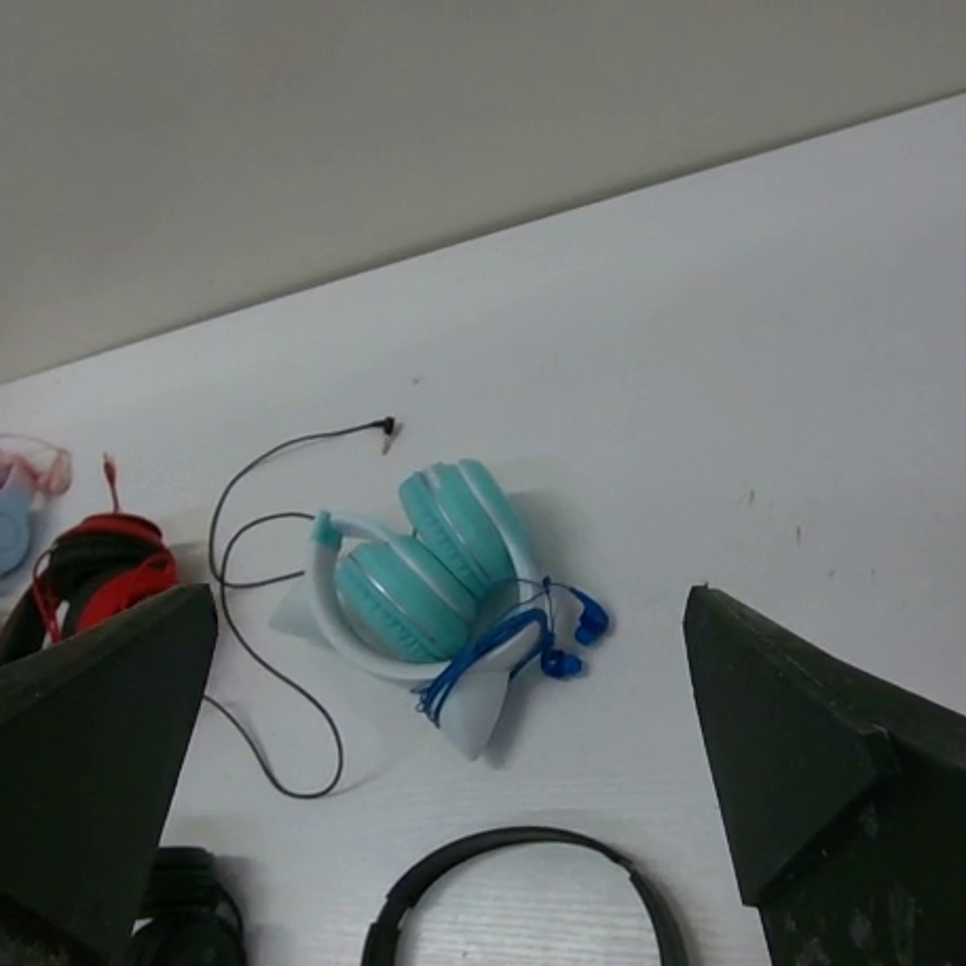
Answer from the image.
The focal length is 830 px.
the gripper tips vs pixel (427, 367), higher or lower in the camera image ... lower
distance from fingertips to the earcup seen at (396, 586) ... 0.311 metres
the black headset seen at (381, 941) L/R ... left
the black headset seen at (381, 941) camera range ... 0.421 metres
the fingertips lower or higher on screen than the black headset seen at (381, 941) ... higher
